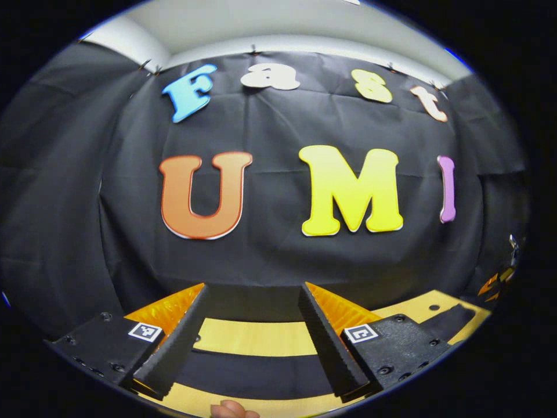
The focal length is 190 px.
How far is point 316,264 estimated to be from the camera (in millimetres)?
543

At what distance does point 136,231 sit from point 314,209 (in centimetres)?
61.4

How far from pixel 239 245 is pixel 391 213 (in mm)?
518

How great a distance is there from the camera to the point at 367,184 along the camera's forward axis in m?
0.562

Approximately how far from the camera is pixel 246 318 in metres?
0.533

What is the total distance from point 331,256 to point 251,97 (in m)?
0.696

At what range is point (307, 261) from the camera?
0.540 m

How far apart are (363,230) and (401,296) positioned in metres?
0.401

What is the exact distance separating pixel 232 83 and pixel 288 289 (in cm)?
90.7

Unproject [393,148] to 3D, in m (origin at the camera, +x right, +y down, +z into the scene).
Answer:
(0.446, -0.259, 0.578)

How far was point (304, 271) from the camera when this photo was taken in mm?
540

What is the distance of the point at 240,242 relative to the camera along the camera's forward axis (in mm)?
530

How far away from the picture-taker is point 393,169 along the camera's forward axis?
0.570 metres

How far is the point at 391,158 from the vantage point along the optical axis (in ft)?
1.881

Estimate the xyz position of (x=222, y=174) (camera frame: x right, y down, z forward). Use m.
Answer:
(-0.172, -0.123, 0.547)

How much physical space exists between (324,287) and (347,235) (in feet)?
0.668

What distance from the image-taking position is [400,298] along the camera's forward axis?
559 millimetres

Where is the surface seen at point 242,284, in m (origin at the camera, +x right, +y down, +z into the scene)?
(-0.106, 0.265, 0.521)
